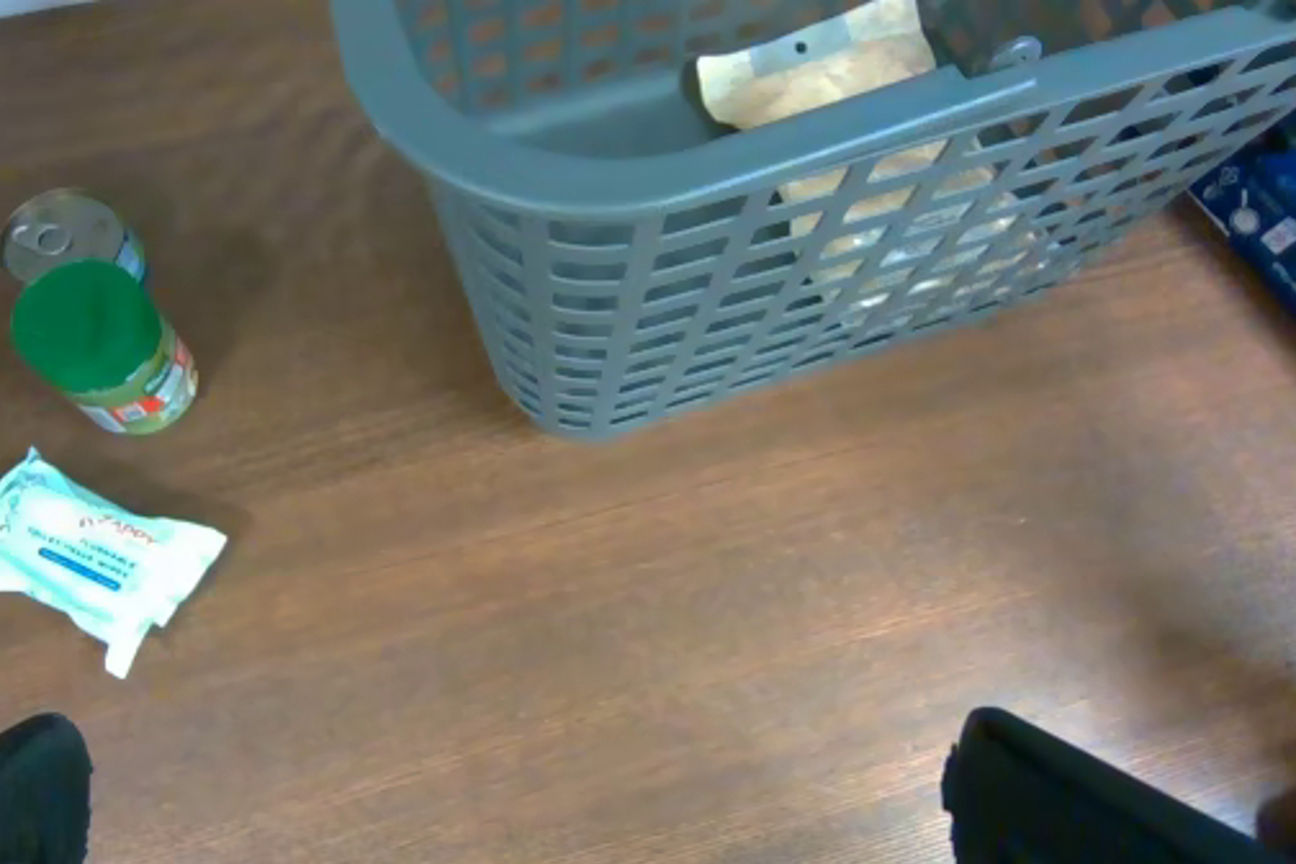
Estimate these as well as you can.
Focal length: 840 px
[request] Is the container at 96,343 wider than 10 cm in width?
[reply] No.
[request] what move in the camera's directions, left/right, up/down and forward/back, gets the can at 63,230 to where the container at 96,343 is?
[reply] Right by 6.5 cm, then down by 7.9 cm, then back by 8.1 cm.
